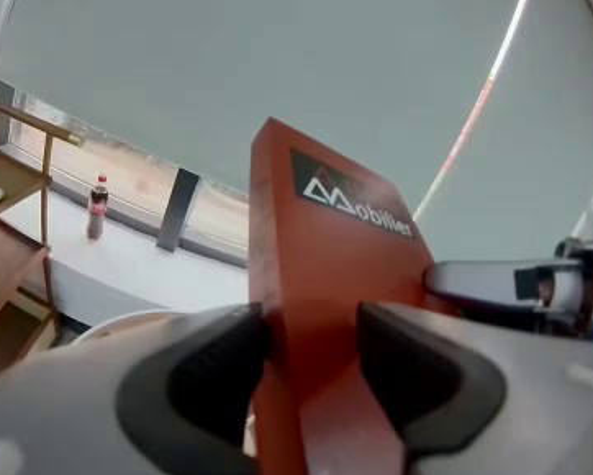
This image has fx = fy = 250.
Range to the spot at (408,194)?
882mm
Quick one: depth of the spot at (192,220)?
1009mm
Report the depth value at the spot at (461,120).
747mm
Length of the straight line joining the spot at (123,123) and the spot at (192,220)?
478mm
Estimate, in the real 3D scene, the distance from the spot at (426,236) to the spot at (408,194).
251mm
what depth is the spot at (123,123) at
621mm
